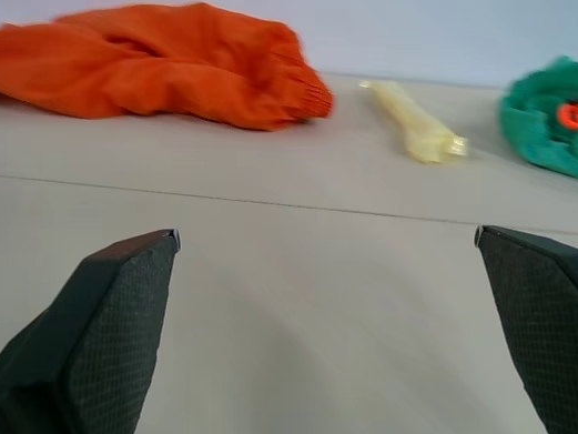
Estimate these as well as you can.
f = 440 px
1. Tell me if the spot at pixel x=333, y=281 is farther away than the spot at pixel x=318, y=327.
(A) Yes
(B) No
(A) Yes
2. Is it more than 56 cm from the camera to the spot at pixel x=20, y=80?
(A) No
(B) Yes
(A) No
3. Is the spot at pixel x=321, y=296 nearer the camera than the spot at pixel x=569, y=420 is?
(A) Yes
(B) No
(B) No
